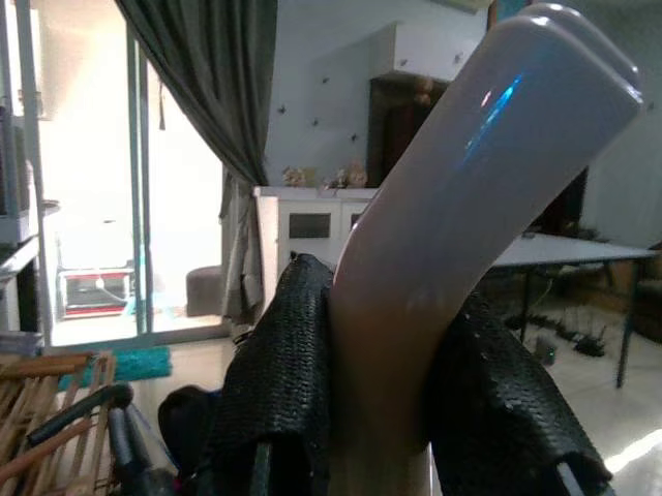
Report the depth value at the dustpan handle seen at (467, 177). Answer in centimeters. 6.3 cm
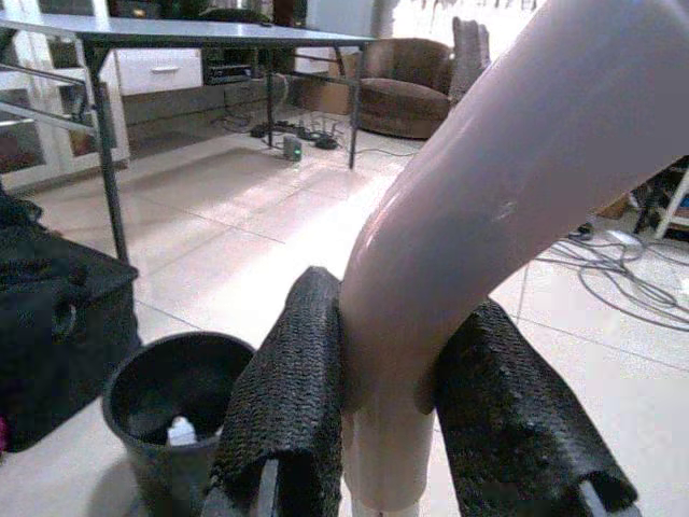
Report the depth value at the spot at pixel (363, 462). Answer in centimeters. 9.6 cm
